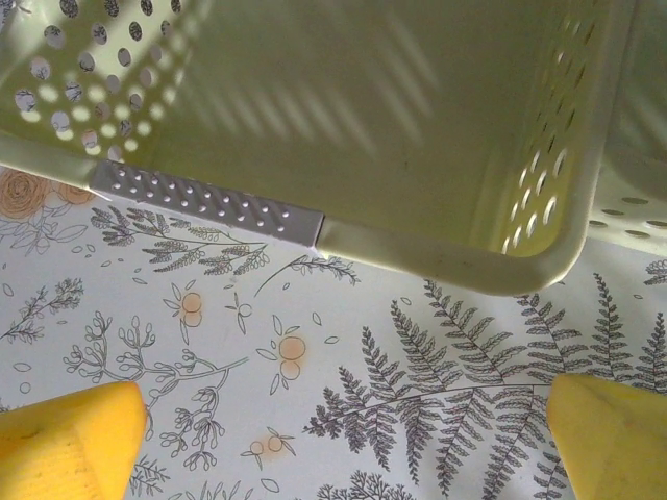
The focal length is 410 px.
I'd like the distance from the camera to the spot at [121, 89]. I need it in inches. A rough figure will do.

8 inches

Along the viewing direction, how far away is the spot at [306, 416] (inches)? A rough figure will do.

7 inches

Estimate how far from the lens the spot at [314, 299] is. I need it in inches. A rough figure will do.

8 inches

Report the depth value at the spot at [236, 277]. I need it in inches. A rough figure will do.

8 inches

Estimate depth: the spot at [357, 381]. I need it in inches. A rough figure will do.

7 inches

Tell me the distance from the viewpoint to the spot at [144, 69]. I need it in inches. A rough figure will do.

8 inches

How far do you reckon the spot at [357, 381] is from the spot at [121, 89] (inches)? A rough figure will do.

7 inches

